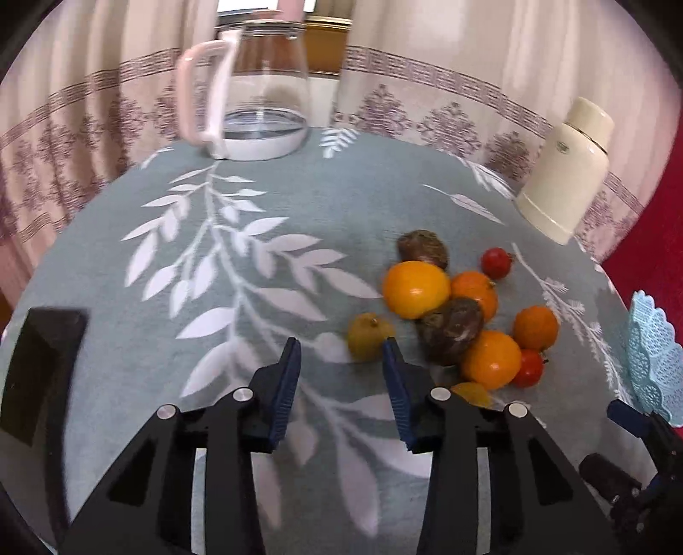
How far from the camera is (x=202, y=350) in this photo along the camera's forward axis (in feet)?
0.41

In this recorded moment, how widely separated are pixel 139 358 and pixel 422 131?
0.58 meters

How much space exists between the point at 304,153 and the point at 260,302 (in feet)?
0.82

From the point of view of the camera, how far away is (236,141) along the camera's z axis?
10.78 inches

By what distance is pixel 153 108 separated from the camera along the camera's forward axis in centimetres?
34.1

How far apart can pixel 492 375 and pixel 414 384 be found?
0.07 m

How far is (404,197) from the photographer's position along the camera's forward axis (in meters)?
0.28

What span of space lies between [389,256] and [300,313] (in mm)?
89

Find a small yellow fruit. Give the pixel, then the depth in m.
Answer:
(369,335), 0.131 m

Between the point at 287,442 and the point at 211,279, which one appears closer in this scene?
the point at 287,442

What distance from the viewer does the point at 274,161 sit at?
29.7 cm

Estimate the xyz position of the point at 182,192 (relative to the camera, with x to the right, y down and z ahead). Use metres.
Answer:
(-0.154, -0.086, 0.216)

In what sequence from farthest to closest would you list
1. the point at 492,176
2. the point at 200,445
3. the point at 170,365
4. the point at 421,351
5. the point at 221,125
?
1. the point at 492,176
2. the point at 221,125
3. the point at 421,351
4. the point at 170,365
5. the point at 200,445

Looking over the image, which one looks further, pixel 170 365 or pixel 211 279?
pixel 211 279

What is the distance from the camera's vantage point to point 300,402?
4.69 inches

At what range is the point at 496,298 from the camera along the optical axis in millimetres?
158

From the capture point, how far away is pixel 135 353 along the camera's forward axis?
0.366ft

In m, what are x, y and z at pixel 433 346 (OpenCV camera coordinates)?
(0.051, 0.035, 0.132)
